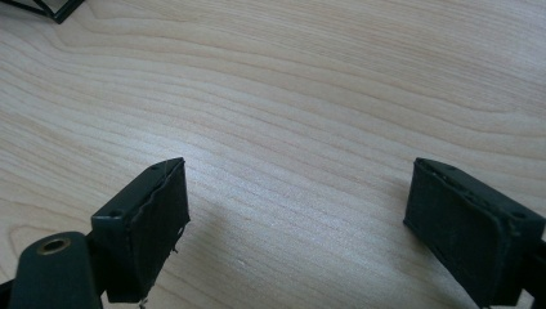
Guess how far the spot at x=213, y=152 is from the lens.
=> 12.1cm.
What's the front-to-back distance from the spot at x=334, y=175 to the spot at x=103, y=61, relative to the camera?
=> Close to 4.2cm.
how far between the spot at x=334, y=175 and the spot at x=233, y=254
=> Just about 4.8cm.
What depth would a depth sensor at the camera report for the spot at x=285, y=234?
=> I'd say 10.3cm.
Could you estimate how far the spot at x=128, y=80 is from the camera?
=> Approximately 14.5cm.
